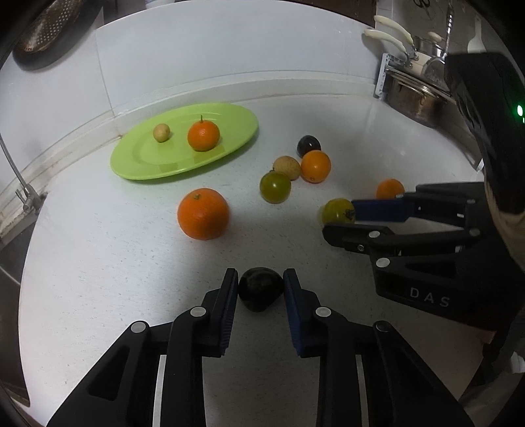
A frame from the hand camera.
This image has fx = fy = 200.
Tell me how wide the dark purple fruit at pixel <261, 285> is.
0.026 m wide.
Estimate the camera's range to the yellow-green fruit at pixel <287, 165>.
Approximately 0.185 m.
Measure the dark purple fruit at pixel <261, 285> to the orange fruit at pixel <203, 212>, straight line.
Approximately 0.065 m.
